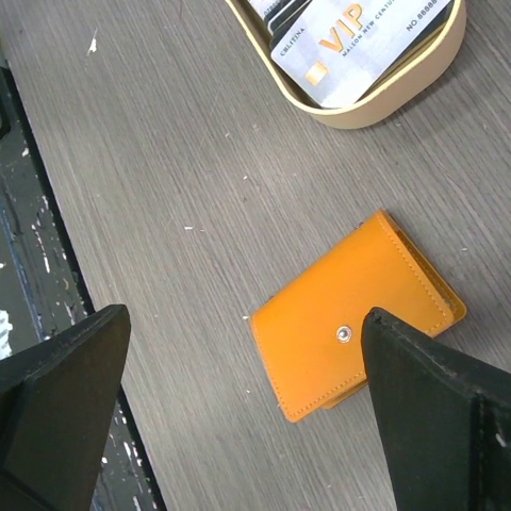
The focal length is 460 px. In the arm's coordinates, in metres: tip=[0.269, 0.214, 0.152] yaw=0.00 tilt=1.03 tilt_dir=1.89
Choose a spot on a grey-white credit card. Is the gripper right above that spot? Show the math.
Grey-white credit card: pixel (345, 39)
Spot straight below the gripper: (340, 308)
Offset right in the picture ~ 0.010 m
Offset up in the picture ~ 0.140 m
Picture right, in the arm's axes = (cos(yaw), sin(yaw)) = (cos(0.00), sin(0.00)) = (1.000, 0.000)
Picture up, in the arm's axes = (-sin(yaw), cos(yaw)) = (0.000, 1.000)
Move = offset right * picture right + offset up * picture up = 0.010 * (1.000, 0.000) + 0.140 * (0.000, 1.000) = (0.010, 0.140) m
Goal = tip + move = (0.269, 0.214) + (0.010, 0.140) = (0.279, 0.354) m
Distance to move = sqrt(0.010**2 + 0.140**2) = 0.140 m
Lined up (within 0.02 m)? 0.140 >= 0.02, so no
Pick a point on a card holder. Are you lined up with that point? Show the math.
Card holder: pixel (374, 272)
Spot straight below the gripper: (340, 308)
Offset right in the picture ~ 0.018 m
Offset up in the picture ~ 0.019 m
Picture right, in the arm's axes = (cos(yaw), sin(yaw)) = (cos(0.00), sin(0.00)) = (1.000, 0.000)
Picture up, in the arm's axes = (-sin(yaw), cos(yaw)) = (0.000, 1.000)
Move = offset right * picture right + offset up * picture up = 0.018 * (1.000, 0.000) + 0.019 * (0.000, 1.000) = (0.018, 0.019) m
Goal = tip + move = (0.269, 0.214) + (0.018, 0.019) = (0.287, 0.233) m
Distance to move = sqrt(0.018**2 + 0.019**2) = 0.026 m
Lined up (within 0.02 m)? 0.026 >= 0.02, so no
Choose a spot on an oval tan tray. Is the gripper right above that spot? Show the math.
Oval tan tray: pixel (421, 69)
Spot straight below the gripper: (340, 308)
Offset right in the picture ~ 0.046 m
Offset up in the picture ~ 0.116 m
Picture right, in the arm's axes = (cos(yaw), sin(yaw)) = (cos(0.00), sin(0.00)) = (1.000, 0.000)
Picture up, in the arm's axes = (-sin(yaw), cos(yaw)) = (0.000, 1.000)
Move = offset right * picture right + offset up * picture up = 0.046 * (1.000, 0.000) + 0.116 * (0.000, 1.000) = (0.046, 0.116) m
Goal = tip + move = (0.269, 0.214) + (0.046, 0.116) = (0.315, 0.330) m
Distance to move = sqrt(0.046**2 + 0.116**2) = 0.125 m
Lined up (within 0.02 m)? 0.125 >= 0.02, so no
